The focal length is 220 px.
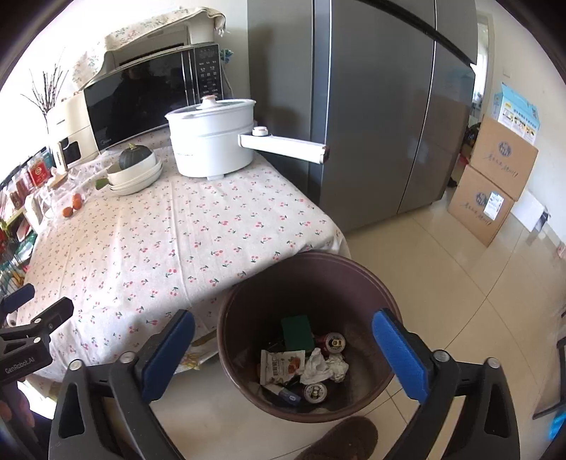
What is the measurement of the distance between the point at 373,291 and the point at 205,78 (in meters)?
0.708

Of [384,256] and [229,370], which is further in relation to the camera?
[384,256]

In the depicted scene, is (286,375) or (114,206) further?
(114,206)

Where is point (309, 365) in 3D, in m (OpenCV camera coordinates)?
(0.049, 0.233, 0.390)

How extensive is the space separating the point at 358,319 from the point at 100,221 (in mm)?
633

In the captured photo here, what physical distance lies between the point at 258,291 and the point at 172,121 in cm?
43.4

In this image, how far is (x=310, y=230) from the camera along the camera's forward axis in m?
0.353

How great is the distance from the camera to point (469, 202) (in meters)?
0.793

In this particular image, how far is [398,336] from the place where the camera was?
0.080m

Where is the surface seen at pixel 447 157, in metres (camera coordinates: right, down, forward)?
(0.770, -0.430, 0.748)

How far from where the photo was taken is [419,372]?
0.195ft

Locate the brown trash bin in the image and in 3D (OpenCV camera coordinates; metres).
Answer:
(354, 269), at (0.112, 0.033, 0.337)

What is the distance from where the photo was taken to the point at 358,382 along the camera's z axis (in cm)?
36.7

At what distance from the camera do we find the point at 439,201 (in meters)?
0.993

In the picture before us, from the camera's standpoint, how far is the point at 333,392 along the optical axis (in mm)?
386

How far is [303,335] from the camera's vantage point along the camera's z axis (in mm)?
436

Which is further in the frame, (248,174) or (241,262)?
(248,174)

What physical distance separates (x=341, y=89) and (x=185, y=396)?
0.811 m

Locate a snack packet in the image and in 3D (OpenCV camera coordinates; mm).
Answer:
(281, 366), at (-6, 241, 400)
